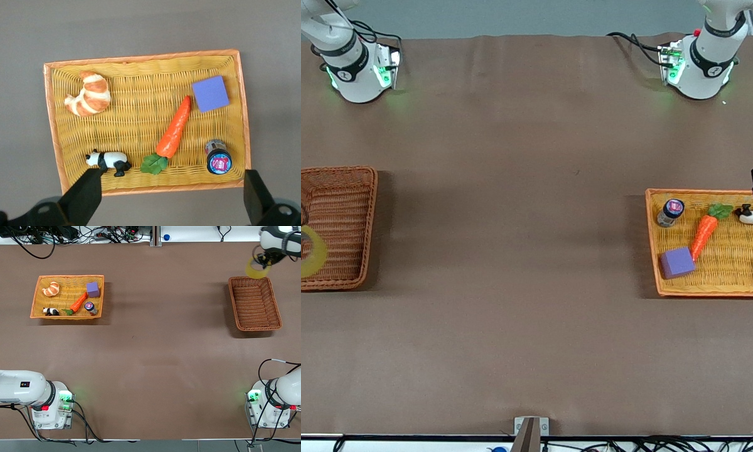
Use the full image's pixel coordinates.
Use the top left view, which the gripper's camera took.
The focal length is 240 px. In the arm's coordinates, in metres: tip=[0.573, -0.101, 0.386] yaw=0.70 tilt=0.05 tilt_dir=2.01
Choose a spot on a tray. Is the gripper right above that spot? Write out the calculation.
Tray: pixel (53, 121)
Spot straight below the gripper: (181, 114)
Gap right in the image ≈ -0.260 m
Gap up in the image ≈ -0.006 m
Image right, in the arm's axes = (cos(yaw), sin(yaw)) = (cos(0.70), sin(0.70)) = (0.765, 0.644)
Image up, in the arm's axes = (-sin(yaw), cos(yaw)) = (-0.644, 0.765)
Move = gap right × image right + gap up × image up = -0.260 × (0.765, 0.644) + (-0.006) × (-0.644, 0.765) = (-0.195, -0.172) m
Goal = tip + move = (0.573, -0.101) + (-0.195, -0.172) = (0.378, -0.273) m
Length of the move = √((-0.195)² + (-0.172)²) = 0.260 m
Lined up (within 0.02 m)? 0.260 ≥ 0.02, so no
